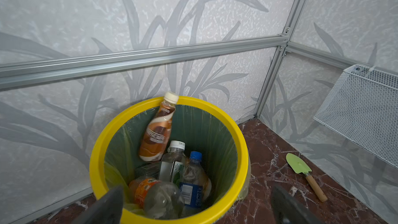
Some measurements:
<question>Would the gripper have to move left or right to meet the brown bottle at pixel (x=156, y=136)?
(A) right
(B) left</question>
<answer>B</answer>
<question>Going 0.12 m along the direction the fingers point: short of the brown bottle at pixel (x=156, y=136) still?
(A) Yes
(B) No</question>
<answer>A</answer>
